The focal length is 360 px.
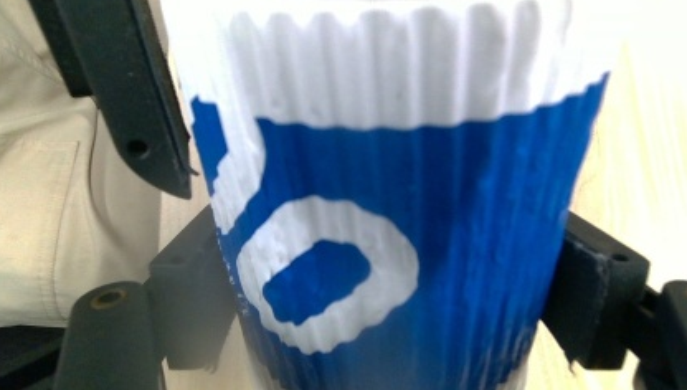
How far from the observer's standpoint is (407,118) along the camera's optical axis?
4.1 cm

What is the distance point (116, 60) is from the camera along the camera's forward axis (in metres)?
0.052

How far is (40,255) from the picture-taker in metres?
0.253

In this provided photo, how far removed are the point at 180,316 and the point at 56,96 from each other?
32.9cm

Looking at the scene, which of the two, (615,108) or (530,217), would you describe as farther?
(615,108)

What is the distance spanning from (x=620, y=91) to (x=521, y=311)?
9.31 inches

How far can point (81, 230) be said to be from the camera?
0.261m

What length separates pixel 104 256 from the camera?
26.4 cm

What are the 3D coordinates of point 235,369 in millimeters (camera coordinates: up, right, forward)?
(-90, -56, 185)

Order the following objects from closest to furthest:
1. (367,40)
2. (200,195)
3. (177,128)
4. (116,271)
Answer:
(367,40) → (177,128) → (200,195) → (116,271)

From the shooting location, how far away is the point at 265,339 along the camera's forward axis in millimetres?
67

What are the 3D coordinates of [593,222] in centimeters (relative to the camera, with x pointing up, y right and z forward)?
(-1.6, 14.8, 21.1)

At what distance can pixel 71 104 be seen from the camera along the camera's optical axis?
304mm

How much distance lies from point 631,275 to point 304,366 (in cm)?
5.9

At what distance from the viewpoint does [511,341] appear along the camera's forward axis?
6.6 cm

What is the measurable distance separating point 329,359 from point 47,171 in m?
0.301

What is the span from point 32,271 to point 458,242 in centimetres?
31.5

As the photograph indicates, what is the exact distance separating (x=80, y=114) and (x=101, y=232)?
0.108 metres

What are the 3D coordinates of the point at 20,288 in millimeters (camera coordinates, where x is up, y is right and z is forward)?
(-67, -230, 255)

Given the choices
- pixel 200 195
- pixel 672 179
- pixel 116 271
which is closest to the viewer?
pixel 200 195

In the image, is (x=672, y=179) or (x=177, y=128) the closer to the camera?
(x=177, y=128)

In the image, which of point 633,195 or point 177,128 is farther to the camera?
point 633,195

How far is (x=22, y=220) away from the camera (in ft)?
0.831
